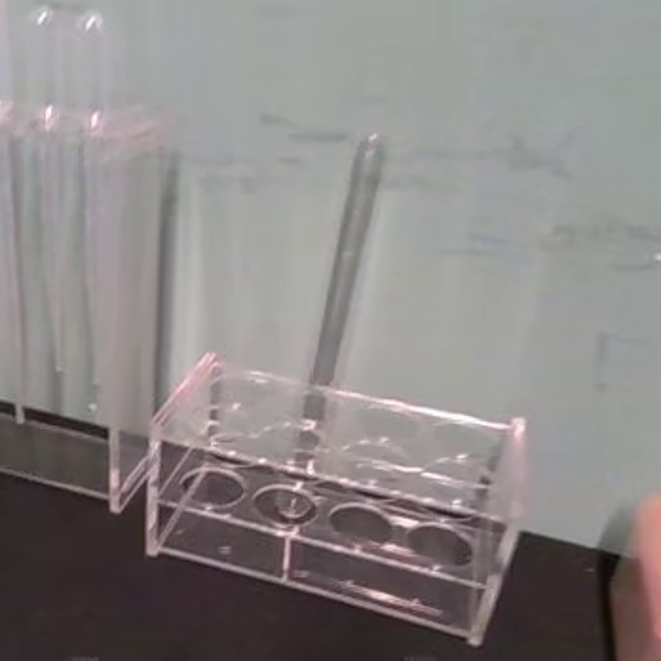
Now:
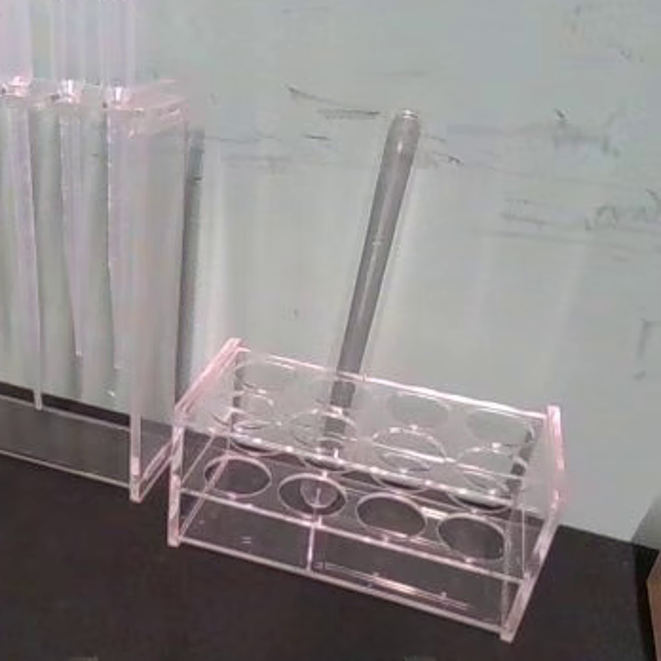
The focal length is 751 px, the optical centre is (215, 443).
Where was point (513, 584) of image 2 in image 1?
[480, 589]
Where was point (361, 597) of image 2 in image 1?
[335, 604]
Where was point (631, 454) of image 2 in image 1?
[593, 463]
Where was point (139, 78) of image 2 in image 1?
[115, 105]
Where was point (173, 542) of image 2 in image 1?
[152, 552]
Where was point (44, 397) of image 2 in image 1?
[26, 411]
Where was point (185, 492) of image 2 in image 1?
[162, 504]
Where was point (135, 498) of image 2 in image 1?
[115, 509]
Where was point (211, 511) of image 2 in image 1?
[189, 522]
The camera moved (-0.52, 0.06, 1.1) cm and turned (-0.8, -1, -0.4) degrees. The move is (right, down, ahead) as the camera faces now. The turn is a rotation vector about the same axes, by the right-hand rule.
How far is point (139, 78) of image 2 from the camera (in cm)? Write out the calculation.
Same point in image 1: (115, 105)
Lens distortion: small
With the camera's turn undone = (115, 105) rotated by (0.8, 1, 0.4) degrees = (130, 92)
Parallax in y = 92 - 78 = 14 px
Pixels from centre = 92 - 443 = -351 px
Depth = (focal length * move down - pixels from centre * move ahead) / parallax = (751 * 0.06 - (-351) * 1.1) / 14 = (45.06 - (-386.1)) / 14 = 431.16 / 14 = 30.8 cm
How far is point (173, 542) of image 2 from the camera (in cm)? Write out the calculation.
Same point in image 1: (152, 552)
Lens distortion: small
With the camera's turn undone = (152, 552) rotated by (0.8, 1, 0.4) degrees = (165, 541)
Parallax in x = 165 - 173 = -8 px, too small to triangulate
Estimated depth ~ 34.5 cm
